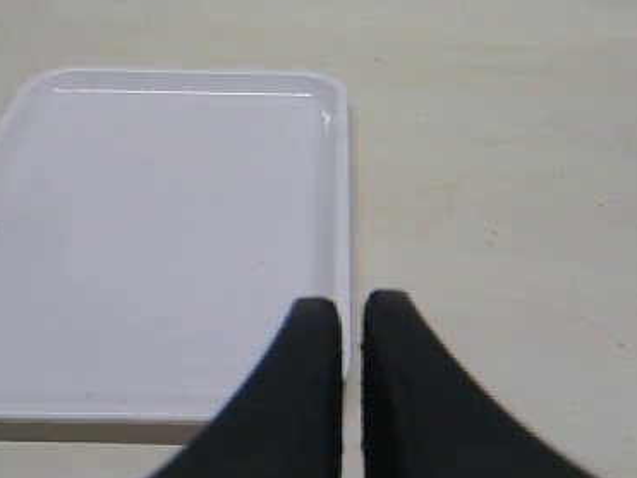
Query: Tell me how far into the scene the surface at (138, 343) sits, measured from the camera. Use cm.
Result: About 37.4 cm from the camera.
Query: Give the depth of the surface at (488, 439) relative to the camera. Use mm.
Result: Somewhere near 79 mm.
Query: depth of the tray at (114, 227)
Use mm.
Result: Approximately 431 mm.
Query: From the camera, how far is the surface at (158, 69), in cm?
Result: I'd say 53.3 cm.
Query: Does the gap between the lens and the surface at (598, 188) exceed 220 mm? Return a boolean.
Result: True
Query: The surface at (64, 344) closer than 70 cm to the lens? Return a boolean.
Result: True
